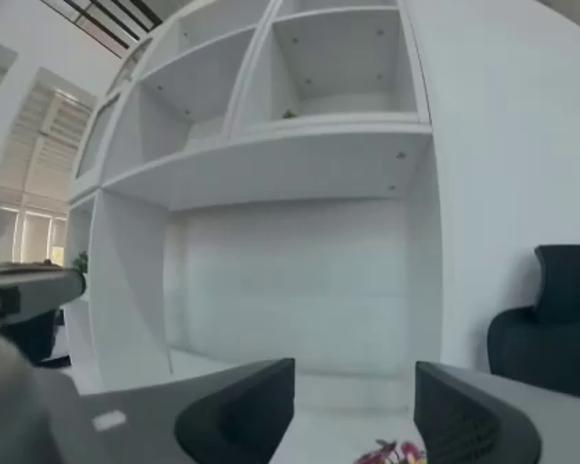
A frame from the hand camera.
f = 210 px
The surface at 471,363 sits 0.296 m from the camera.
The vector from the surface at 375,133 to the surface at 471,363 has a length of 0.526 m.
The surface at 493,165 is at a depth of 0.347 m.
